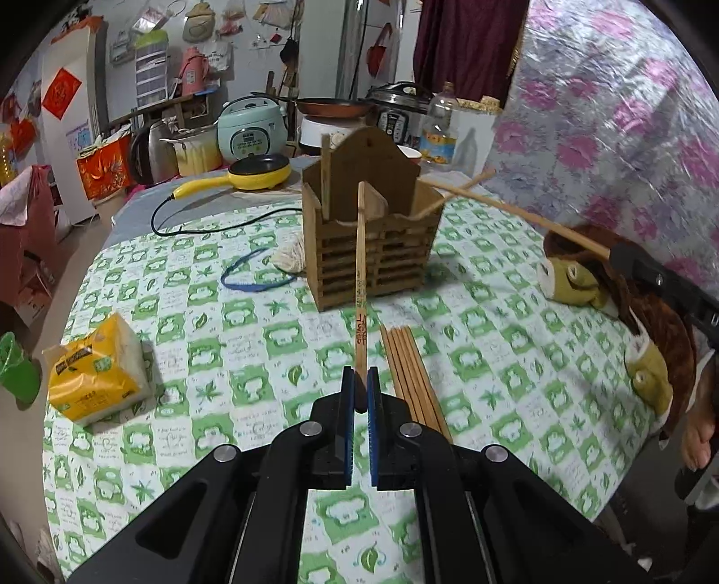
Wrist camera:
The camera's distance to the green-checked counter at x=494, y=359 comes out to 302 mm.
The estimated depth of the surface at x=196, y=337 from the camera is 279 mm.
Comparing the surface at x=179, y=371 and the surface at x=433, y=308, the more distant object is the surface at x=433, y=308.
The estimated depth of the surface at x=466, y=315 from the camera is 346 mm.
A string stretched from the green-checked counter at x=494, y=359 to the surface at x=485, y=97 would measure 746 mm.
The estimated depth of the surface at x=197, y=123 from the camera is 1344 mm.
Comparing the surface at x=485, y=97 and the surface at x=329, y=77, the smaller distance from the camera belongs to the surface at x=485, y=97.
